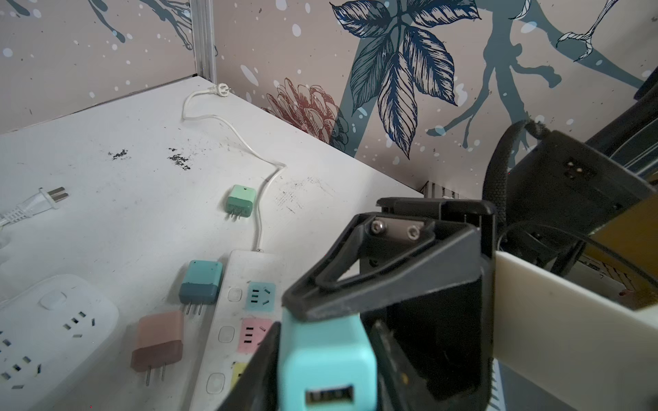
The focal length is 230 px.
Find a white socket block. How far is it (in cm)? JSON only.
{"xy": [53, 321], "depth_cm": 22.3}
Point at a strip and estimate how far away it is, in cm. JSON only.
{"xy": [220, 355], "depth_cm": 24.3}
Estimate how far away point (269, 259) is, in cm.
33.0
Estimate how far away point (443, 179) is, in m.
0.620
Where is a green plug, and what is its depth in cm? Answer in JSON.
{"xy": [240, 199], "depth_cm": 38.7}
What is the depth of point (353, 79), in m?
0.559
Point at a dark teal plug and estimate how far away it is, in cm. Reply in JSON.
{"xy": [201, 281], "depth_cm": 28.7}
